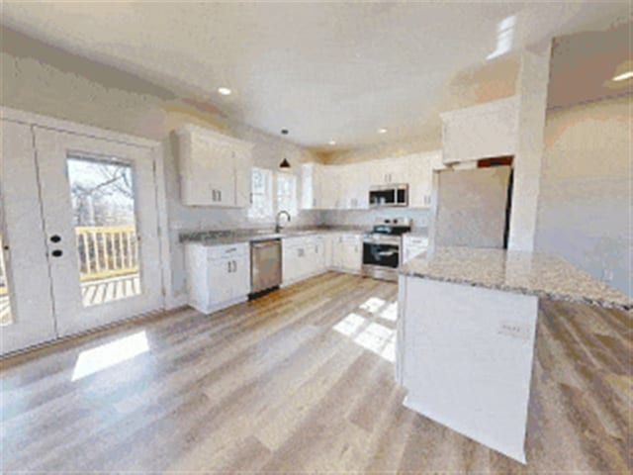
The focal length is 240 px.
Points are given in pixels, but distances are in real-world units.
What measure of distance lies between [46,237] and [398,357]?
10.6 ft

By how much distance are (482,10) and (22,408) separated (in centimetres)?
413

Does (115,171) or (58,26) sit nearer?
(58,26)

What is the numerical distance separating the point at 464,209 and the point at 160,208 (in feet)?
11.2

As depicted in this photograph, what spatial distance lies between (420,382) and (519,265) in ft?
3.24

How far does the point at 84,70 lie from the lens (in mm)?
2396

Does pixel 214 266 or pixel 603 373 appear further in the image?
pixel 214 266

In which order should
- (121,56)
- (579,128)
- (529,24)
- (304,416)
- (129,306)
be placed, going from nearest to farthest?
(304,416), (529,24), (121,56), (129,306), (579,128)

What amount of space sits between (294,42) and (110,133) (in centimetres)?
213

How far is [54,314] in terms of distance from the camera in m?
2.36

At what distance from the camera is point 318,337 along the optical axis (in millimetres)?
2492

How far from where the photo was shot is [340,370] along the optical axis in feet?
6.54

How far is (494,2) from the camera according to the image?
1650 mm

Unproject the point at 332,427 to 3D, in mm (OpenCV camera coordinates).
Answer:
(99, 1143, 1468)

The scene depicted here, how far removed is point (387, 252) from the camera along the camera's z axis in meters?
4.39

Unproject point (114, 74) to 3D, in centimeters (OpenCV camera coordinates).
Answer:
(-213, -171, 256)

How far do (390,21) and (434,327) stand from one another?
2200mm

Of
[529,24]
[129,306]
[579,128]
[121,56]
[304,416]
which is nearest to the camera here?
[304,416]

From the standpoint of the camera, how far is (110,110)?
2.58m

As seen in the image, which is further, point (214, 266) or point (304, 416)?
point (214, 266)

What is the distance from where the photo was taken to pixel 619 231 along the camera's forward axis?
3.34 meters

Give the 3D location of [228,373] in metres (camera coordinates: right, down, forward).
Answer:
(-0.70, 1.09, 1.96)

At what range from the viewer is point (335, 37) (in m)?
2.01
